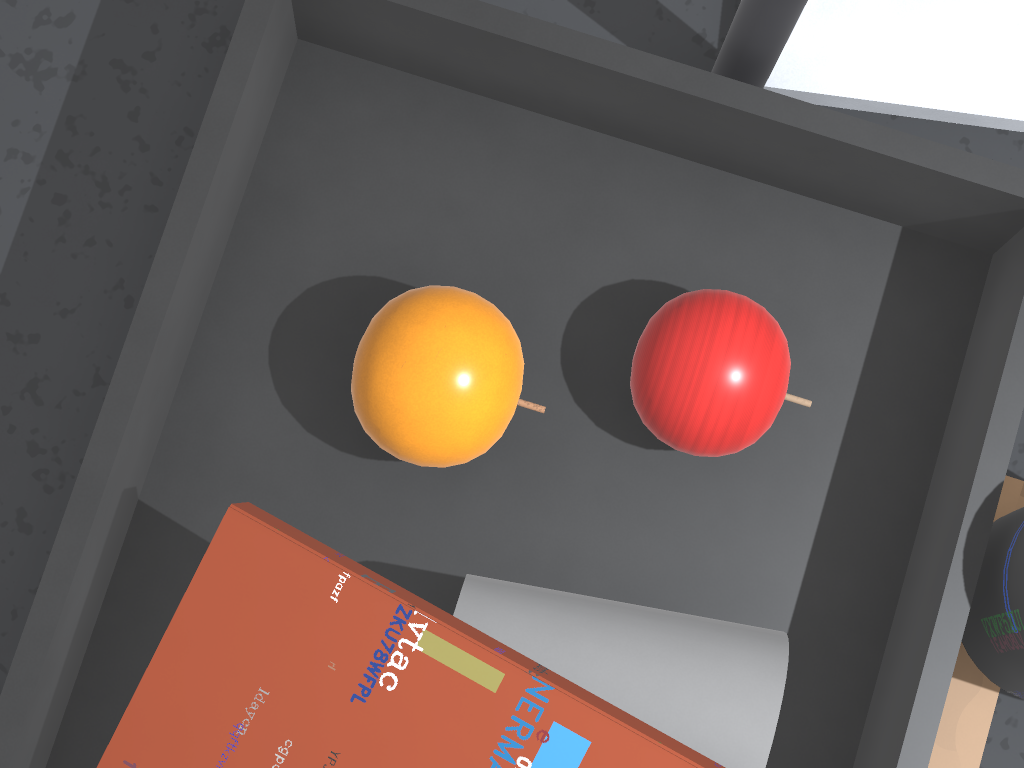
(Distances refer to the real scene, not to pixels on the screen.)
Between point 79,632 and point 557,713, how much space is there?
0.603ft

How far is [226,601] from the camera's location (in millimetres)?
691

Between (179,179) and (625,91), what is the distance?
176 mm

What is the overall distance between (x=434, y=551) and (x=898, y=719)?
179 mm

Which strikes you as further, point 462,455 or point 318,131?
point 318,131

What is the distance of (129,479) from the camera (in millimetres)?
749

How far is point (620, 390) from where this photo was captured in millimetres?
796

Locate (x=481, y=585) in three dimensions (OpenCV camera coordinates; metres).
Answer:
(-0.010, 0.068, 0.718)

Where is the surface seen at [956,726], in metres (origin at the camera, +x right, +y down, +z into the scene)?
(0.164, 0.127, 0.781)

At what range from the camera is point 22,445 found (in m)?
0.79

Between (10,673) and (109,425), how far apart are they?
88 mm

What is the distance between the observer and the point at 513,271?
2.631 ft

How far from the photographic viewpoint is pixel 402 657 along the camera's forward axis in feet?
2.23

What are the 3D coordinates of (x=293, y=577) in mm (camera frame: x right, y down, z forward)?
(-71, 63, 687)

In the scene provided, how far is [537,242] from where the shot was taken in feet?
2.64

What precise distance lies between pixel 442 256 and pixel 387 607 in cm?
17.1

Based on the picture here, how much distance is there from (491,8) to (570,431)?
0.16m

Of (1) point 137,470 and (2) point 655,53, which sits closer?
(1) point 137,470

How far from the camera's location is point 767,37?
72.9cm

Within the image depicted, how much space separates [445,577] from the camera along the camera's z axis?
780 mm
